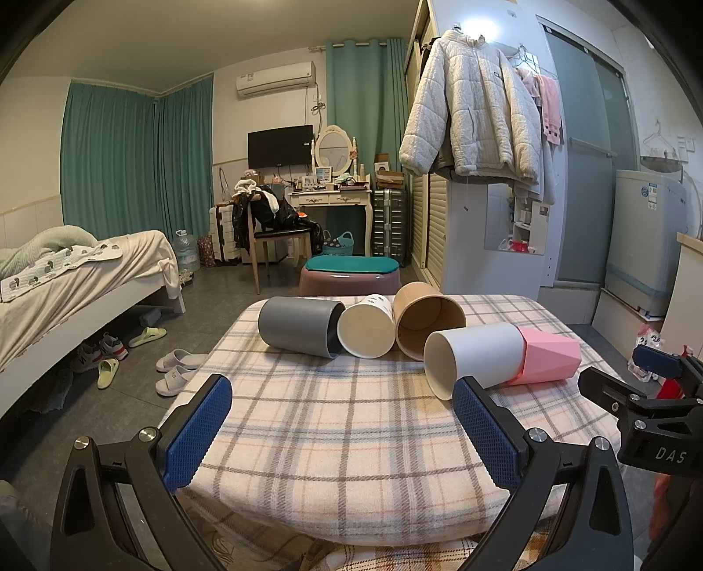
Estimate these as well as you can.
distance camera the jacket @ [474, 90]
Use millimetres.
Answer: 780 millimetres
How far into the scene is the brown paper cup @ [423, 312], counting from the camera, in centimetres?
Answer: 37.3 centimetres
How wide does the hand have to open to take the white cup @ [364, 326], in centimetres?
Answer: 7.1 centimetres
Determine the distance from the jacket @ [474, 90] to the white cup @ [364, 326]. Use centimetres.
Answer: 116.1 centimetres
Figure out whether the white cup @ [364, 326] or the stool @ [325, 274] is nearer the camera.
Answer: the white cup
